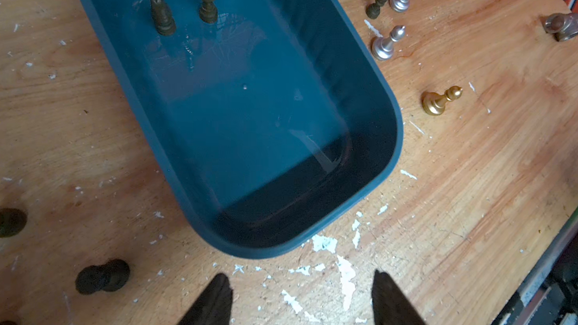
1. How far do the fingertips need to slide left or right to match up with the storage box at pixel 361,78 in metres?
0.052 to the right
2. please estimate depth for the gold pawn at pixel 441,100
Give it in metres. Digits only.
0.278
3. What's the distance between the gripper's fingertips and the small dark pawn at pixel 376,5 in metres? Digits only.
0.284
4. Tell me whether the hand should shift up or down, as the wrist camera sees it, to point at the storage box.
up
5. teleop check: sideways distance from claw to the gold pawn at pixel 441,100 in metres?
0.151 to the right
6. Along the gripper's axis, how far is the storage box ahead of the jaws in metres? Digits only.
0.150
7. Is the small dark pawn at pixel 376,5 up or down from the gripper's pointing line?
up
